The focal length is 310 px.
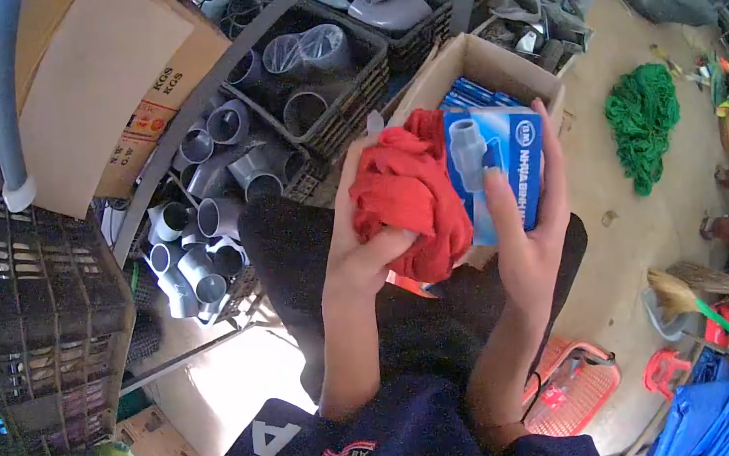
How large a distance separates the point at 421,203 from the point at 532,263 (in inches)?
3.75

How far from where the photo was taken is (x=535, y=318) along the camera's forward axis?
8.58 inches

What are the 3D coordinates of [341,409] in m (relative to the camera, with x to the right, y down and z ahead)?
(-0.028, 0.191, 0.284)

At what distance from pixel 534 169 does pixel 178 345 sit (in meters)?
1.630

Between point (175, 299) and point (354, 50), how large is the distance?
0.851 meters

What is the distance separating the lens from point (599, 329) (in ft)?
2.981

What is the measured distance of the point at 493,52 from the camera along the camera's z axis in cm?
54.2

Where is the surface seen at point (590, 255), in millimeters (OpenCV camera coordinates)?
(872, 100, 950)

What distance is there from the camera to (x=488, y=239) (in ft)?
0.689

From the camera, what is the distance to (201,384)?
120.0cm

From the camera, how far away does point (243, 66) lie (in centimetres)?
76.6

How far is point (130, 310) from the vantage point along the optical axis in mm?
1102

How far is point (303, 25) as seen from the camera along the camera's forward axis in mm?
729

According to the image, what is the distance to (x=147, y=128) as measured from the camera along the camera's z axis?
257 mm

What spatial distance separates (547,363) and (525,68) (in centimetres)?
83.0

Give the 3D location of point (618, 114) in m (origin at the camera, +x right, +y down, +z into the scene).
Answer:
(0.997, -0.476, 0.851)
